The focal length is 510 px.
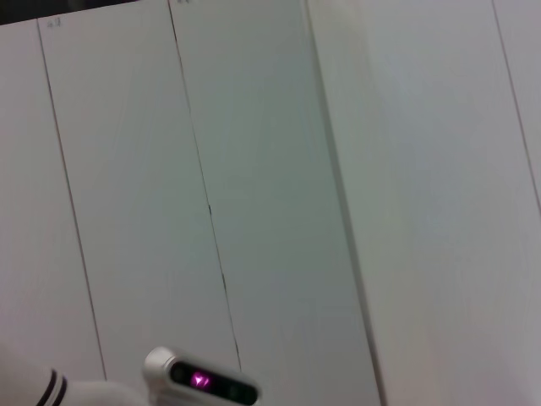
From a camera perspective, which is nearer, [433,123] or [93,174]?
[433,123]

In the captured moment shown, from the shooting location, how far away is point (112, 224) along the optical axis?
130.9 cm

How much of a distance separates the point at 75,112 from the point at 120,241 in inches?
13.67

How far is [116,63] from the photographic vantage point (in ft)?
4.363

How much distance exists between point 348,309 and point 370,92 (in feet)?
1.842

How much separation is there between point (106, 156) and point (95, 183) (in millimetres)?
74

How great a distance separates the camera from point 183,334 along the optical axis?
1.317 m

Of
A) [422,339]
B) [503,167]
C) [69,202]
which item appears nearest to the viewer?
[503,167]

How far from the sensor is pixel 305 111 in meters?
1.339

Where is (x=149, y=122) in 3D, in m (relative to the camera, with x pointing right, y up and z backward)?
(-0.328, 0.213, -1.327)

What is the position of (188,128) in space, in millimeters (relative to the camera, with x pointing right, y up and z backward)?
(-229, 197, -1330)

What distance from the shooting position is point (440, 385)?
0.918 metres

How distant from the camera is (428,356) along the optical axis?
945 millimetres

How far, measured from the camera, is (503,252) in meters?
0.679

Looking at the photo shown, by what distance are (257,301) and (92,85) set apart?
2.289 ft

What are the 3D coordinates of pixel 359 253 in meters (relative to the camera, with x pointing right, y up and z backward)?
(0.200, -0.116, -1.224)

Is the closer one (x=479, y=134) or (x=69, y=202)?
(x=479, y=134)

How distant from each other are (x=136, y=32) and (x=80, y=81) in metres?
0.192

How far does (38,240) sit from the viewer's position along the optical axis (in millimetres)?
1293

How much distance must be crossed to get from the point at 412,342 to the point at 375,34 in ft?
1.944

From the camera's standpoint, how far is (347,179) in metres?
1.235

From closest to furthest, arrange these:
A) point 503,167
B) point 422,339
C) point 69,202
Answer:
point 503,167, point 422,339, point 69,202

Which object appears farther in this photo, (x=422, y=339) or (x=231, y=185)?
(x=231, y=185)
